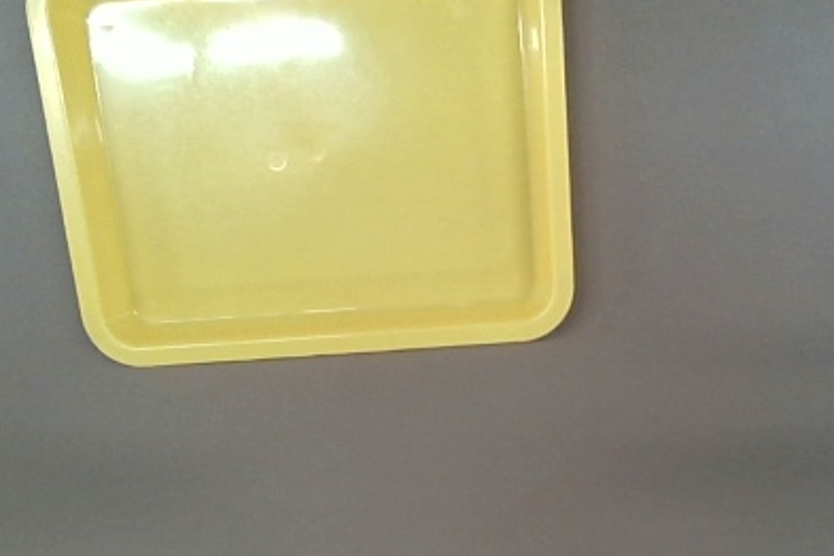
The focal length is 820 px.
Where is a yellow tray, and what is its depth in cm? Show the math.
Location: (319, 132)
Opposite edges: (53, 162), (567, 128)
Apparent size = √((567 − 53)² + (162 − 128)²) = 515 px
Real size ≈ 33.4 cm
Distance = focal length × real size ÷ apparent size = 820 × 33.4 ÷ 515 = 53.2 cm
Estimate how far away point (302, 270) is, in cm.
57.6
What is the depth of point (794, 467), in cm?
61.6
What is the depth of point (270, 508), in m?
0.617
